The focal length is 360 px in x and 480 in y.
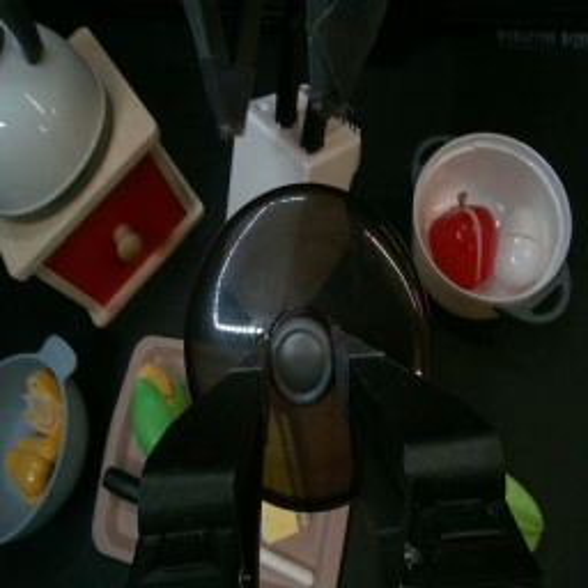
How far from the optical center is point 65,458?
11.67 inches

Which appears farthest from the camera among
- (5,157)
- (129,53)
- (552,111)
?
(129,53)

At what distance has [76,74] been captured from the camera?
270 millimetres

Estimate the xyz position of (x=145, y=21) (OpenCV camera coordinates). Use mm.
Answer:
(-222, -307, 531)

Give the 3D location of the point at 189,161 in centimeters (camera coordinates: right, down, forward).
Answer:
(-12.7, -12.1, 43.1)

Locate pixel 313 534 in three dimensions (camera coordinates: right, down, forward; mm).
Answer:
(15, 141, 284)

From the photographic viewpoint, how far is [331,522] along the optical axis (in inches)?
10.87

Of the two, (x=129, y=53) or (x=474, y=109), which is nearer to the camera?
(x=474, y=109)

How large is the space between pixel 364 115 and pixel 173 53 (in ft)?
0.931

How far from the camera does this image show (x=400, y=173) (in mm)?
377

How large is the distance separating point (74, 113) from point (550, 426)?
406 millimetres

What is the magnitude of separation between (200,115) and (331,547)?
0.392 metres

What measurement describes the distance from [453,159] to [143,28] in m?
0.468

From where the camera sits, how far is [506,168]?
312 mm

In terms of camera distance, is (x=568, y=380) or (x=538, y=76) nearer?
(x=568, y=380)

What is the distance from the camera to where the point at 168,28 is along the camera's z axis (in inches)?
20.23

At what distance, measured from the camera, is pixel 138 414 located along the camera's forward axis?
306 millimetres

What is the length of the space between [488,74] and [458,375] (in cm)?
26.1

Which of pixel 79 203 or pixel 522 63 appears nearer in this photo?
pixel 79 203

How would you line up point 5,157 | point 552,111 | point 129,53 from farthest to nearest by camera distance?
point 129,53
point 552,111
point 5,157

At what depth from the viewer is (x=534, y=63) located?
0.387 metres

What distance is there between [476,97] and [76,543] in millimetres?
525

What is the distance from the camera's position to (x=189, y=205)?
383 mm
